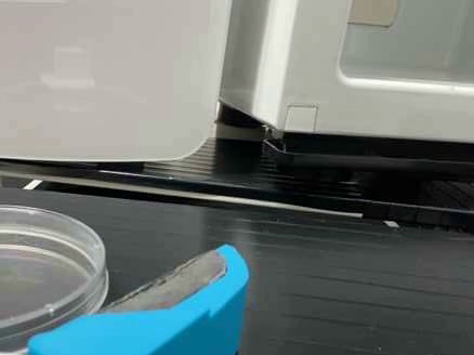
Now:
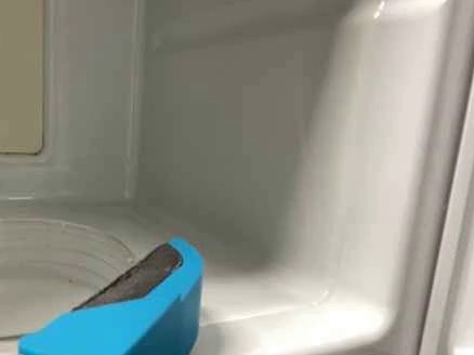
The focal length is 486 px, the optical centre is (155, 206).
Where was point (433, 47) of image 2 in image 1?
out of view
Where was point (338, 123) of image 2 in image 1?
out of view
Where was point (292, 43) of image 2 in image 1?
out of view
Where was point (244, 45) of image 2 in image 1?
out of view
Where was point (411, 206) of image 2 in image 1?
out of view
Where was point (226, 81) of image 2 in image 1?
out of view
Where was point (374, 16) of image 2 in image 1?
out of view
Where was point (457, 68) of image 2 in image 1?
out of view
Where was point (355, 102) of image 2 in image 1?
out of view
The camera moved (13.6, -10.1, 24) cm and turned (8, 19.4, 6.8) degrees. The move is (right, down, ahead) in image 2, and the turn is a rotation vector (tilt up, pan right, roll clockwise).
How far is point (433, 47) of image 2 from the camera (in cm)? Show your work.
Same point in image 1: out of view, so can't triangulate
Depth by eye ≈ 17.9 cm
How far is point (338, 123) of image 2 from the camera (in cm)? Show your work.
Same point in image 1: out of view, so can't triangulate
Depth by eye ≈ 22.2 cm
